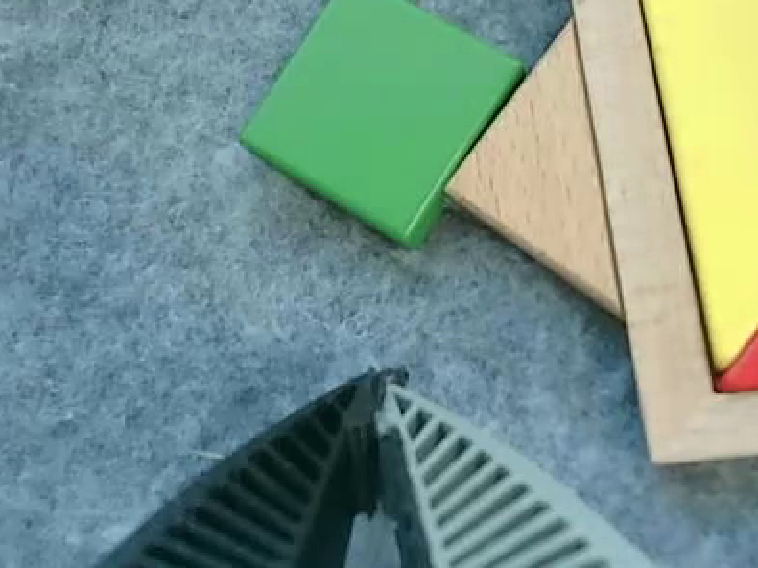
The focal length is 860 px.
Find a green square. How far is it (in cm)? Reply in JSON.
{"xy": [386, 94], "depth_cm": 14.1}
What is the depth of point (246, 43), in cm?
16.2
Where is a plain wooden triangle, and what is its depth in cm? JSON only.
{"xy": [526, 181], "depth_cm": 13.4}
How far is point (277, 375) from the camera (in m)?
0.15
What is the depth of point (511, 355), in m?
0.14
